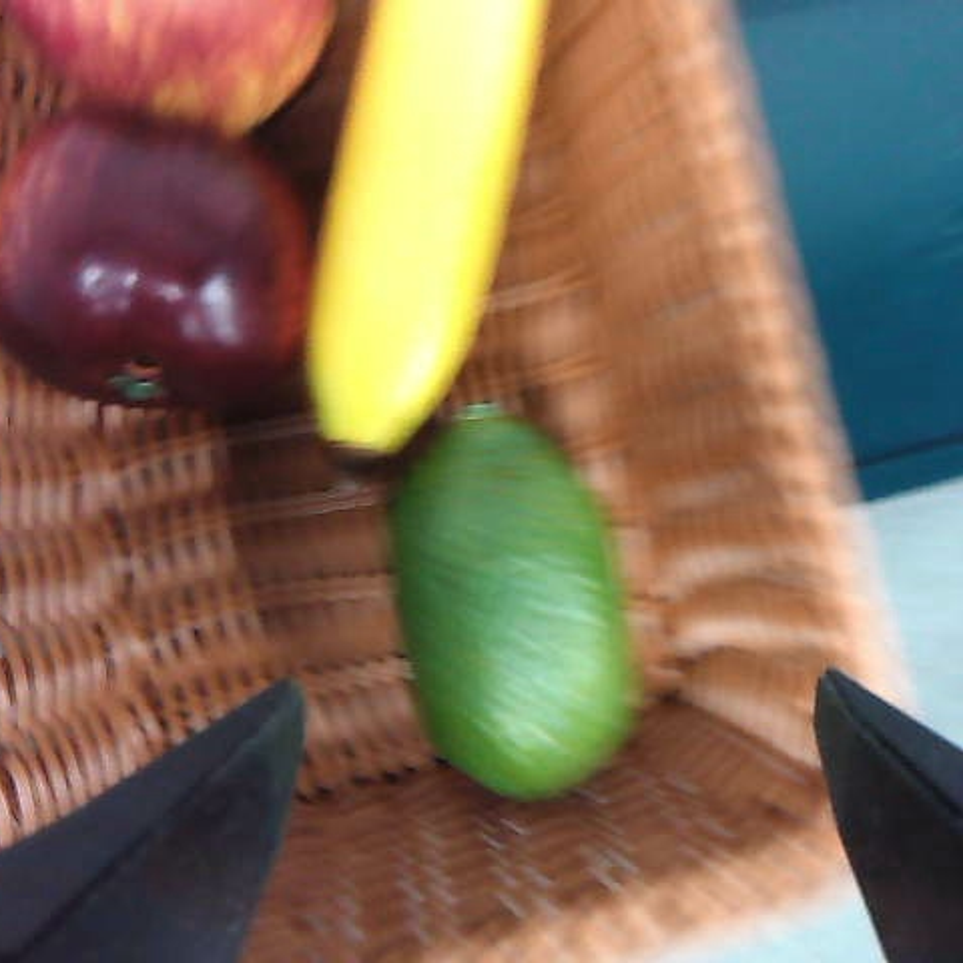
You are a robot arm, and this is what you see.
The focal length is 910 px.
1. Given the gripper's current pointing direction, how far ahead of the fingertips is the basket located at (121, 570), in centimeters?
9.1 centimeters in the pointing direction.
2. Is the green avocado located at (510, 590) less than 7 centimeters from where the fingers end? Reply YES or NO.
YES
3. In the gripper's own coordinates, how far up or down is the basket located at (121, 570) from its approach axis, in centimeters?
Go 2.5 centimeters down.
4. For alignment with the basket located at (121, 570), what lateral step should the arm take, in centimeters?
Roughly 10.6 centimeters left.
